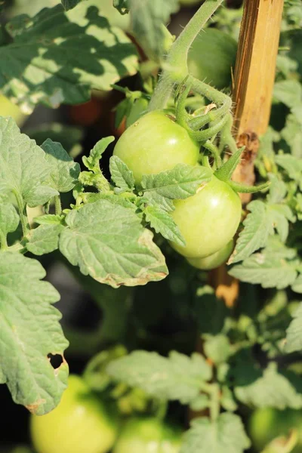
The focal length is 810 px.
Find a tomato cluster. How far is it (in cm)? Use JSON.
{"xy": [192, 211], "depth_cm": 50.0}
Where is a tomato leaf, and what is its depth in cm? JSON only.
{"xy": [112, 245], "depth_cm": 45.9}
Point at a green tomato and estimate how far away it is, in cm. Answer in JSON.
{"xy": [155, 145], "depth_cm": 48.4}
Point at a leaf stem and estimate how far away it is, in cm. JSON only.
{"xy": [22, 213], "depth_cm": 49.9}
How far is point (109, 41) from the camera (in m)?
0.624
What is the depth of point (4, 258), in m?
0.470
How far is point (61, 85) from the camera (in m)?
0.612
